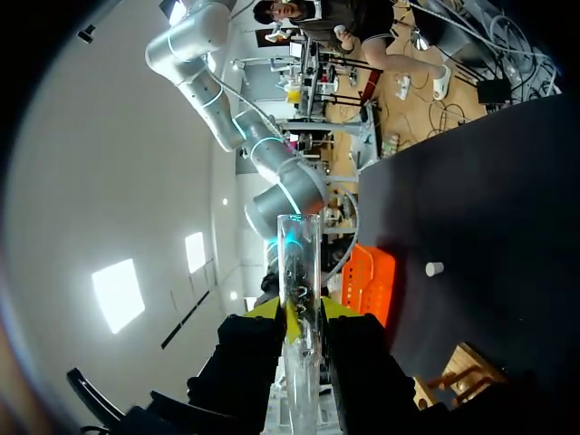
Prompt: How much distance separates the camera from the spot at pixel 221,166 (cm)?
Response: 400.6 cm.

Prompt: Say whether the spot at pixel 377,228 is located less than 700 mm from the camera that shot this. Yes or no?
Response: Yes.

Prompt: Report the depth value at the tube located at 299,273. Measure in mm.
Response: 99 mm.

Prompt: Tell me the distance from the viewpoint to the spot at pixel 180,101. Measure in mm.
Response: 2049 mm.

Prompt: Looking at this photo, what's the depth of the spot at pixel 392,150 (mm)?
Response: 1523 mm.

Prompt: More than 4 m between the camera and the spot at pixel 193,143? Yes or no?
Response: No.

